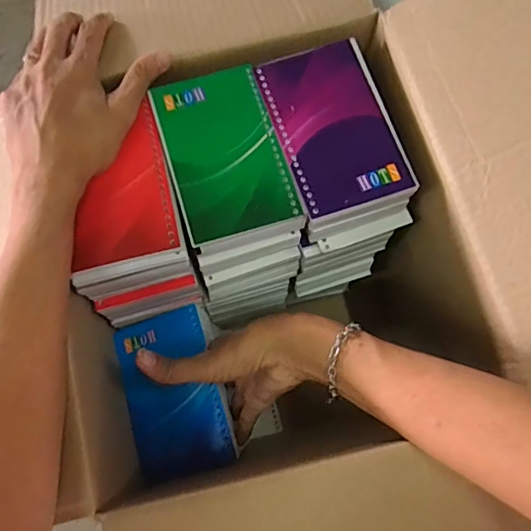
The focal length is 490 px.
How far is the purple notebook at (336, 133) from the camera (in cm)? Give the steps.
Edges: (306, 52), (364, 205)
Real size ≈ 12.1 cm
Size in pixels = √((364 - 306)² + (205 - 52)²) = 164 px
Distance = focal length · real size / size in pixels = 490 · 12.1 / 164 = 36.2 cm
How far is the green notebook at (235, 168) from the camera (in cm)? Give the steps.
Edges: (202, 75), (248, 231)
Real size ≈ 11.8 cm
Size in pixels = √((248 - 202)² + (231 - 75)²) = 163 px
Distance = focal length · real size / size in pixels = 490 · 11.8 / 163 = 35.5 cm
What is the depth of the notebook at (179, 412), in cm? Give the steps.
Edges: (159, 314), (193, 474)
Real size ≈ 13.8 cm
Size in pixels = √((193 - 159)² + (474 - 314)²) = 164 px
Distance = focal length · real size / size in pixels = 490 · 13.8 / 164 = 41.2 cm
